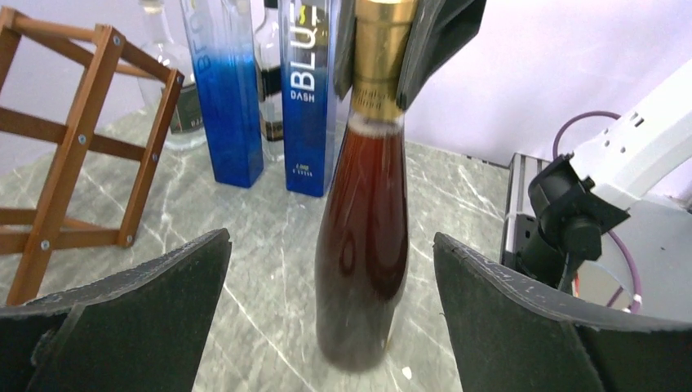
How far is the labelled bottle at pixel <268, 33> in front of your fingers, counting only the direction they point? 390 millimeters
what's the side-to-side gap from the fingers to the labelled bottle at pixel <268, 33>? 102 millimeters left
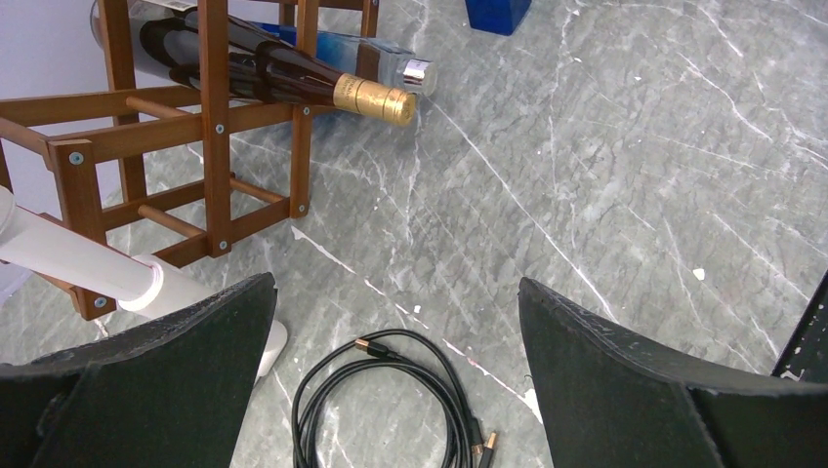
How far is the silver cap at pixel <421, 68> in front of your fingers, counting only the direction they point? 302 millimeters
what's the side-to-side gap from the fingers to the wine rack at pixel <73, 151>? 198 millimeters left
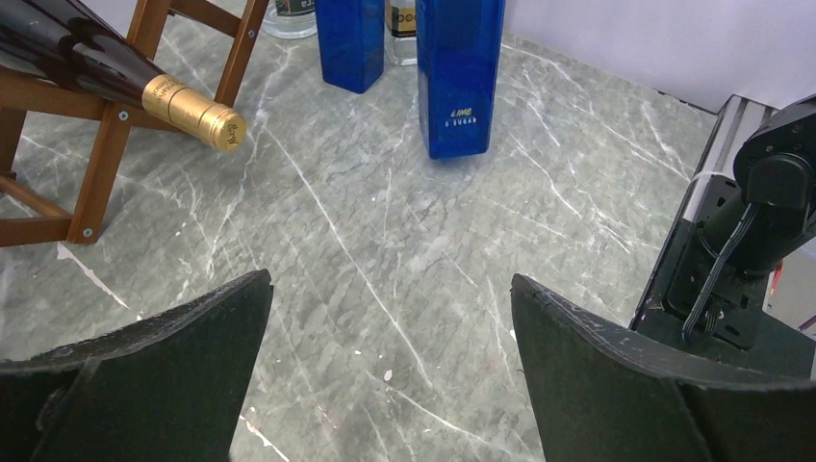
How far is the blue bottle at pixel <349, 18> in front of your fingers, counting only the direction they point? 383 millimeters
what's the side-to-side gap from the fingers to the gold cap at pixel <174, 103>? 147 millimeters left
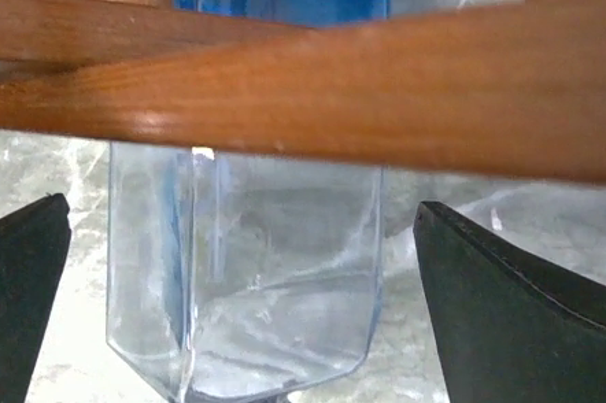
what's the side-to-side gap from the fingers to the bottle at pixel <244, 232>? 2 millimeters right
